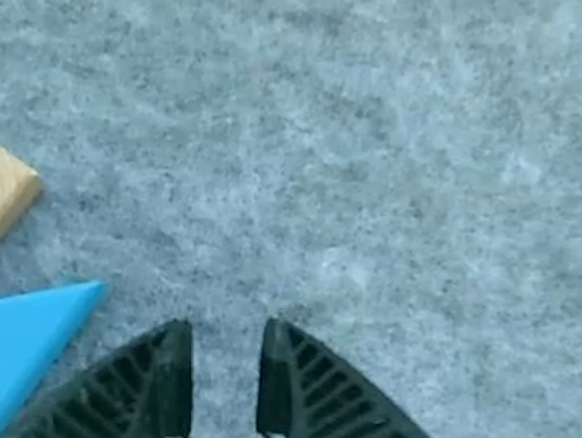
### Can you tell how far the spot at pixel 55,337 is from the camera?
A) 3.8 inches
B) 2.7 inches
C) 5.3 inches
C)

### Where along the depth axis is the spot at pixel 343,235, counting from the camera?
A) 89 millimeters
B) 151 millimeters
B)

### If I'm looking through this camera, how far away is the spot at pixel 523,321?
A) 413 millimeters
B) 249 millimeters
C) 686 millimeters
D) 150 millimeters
D)

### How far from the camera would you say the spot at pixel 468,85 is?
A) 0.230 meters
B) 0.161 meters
B)

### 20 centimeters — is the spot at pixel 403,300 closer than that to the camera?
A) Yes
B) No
A)

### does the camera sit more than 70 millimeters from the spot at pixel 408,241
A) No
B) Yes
B)

